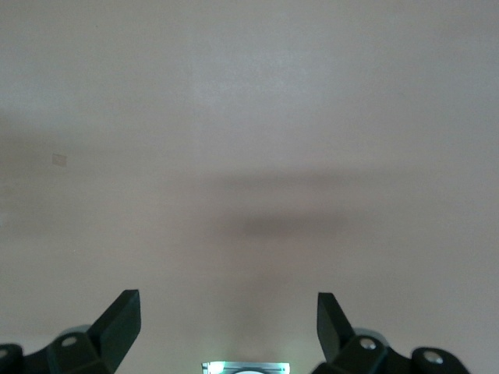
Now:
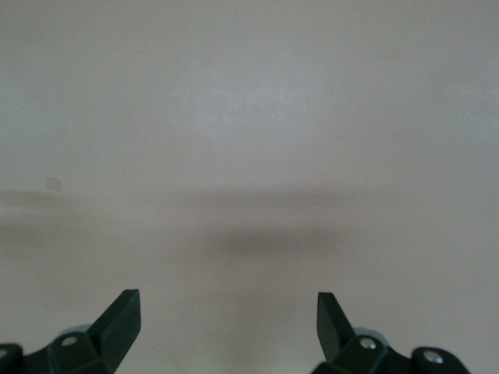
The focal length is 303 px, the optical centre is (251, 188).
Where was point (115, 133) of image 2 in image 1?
[113, 106]
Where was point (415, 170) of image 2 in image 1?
[422, 131]
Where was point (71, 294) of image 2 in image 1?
[83, 266]
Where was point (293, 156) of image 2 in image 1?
[294, 122]
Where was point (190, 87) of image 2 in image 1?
[186, 55]
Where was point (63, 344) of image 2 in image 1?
on the gripper
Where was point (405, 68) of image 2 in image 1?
[411, 21]
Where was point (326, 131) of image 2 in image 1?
[327, 94]
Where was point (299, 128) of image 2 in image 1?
[299, 92]
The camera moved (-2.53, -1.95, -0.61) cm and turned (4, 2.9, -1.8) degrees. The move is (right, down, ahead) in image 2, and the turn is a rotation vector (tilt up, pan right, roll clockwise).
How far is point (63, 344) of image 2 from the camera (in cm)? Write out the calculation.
Match in image 1: it moves with the camera, so can't triangulate
Depth by eye: about 10.9 cm
